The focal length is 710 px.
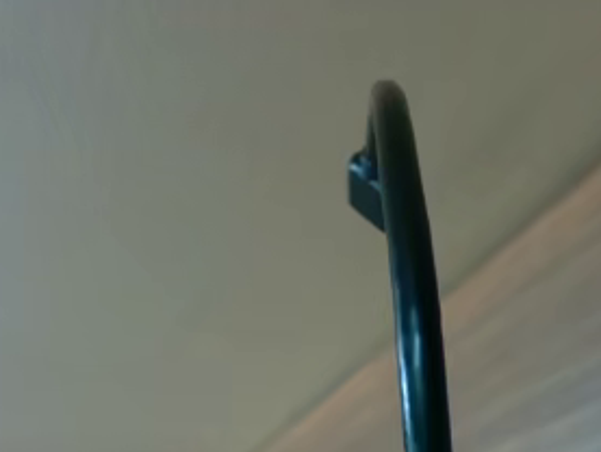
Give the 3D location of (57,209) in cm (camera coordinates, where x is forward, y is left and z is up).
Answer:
(36.3, 11.3, 0.7)

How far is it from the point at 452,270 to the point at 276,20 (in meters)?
0.182

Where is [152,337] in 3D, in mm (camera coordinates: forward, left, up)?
(485, 94, -74)

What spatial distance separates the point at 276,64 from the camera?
268mm

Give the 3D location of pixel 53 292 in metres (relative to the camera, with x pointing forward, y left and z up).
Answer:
(0.438, 0.139, -0.039)

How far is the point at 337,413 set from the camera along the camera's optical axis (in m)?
0.500

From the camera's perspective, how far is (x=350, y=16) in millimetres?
245

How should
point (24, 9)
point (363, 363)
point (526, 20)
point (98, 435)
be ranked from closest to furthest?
point (526, 20) → point (24, 9) → point (363, 363) → point (98, 435)

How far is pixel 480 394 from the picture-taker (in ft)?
1.078

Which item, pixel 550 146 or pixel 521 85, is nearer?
pixel 521 85

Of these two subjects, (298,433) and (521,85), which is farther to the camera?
(298,433)

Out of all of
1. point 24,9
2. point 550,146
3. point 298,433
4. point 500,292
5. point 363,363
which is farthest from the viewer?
point 298,433

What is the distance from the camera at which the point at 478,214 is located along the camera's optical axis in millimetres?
336

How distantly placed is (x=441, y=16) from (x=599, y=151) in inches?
3.91

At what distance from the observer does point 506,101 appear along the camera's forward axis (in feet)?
0.887

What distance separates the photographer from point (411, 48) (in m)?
0.254

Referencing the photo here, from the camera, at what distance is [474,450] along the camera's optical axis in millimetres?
321

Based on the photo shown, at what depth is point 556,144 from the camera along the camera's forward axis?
0.288 metres

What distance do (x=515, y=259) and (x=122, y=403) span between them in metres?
0.385

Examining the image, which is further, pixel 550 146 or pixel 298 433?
pixel 298 433

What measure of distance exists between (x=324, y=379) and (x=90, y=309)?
174 mm

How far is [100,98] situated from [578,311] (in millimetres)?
207

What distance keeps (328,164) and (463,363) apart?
0.125m
